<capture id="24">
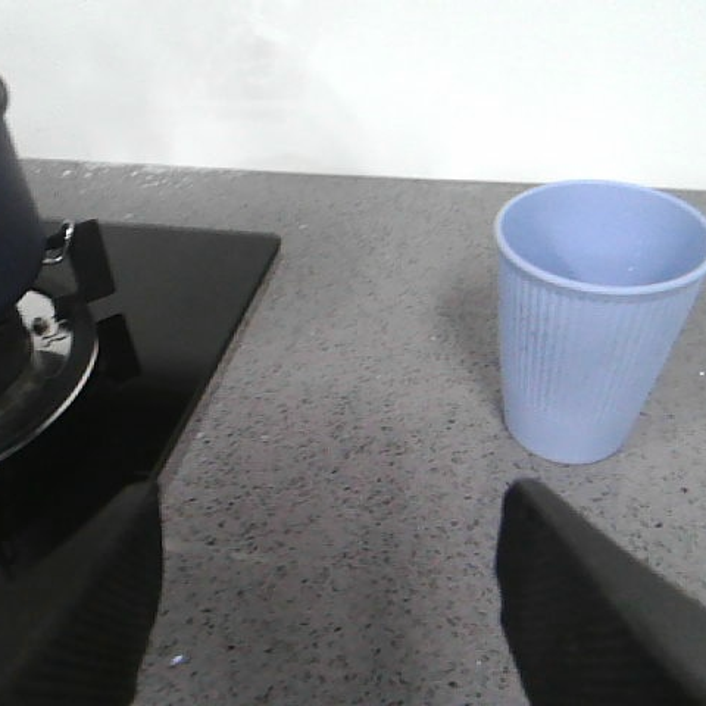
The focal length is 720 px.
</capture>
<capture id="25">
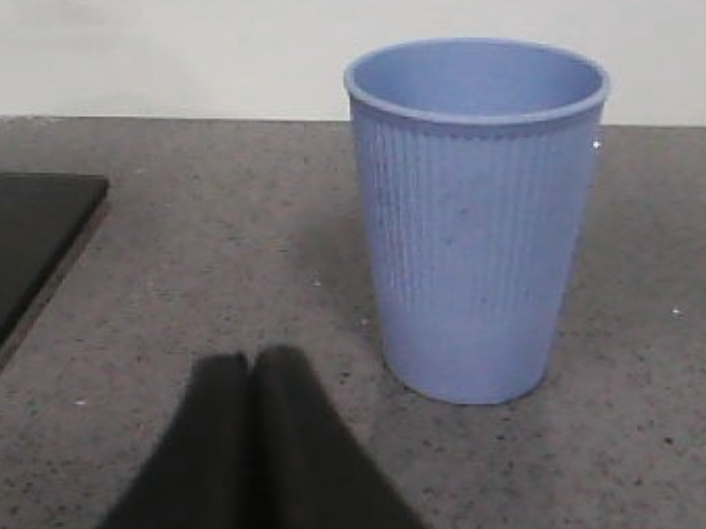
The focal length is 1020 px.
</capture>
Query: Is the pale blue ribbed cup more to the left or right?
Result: right
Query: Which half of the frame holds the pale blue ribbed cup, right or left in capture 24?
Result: right
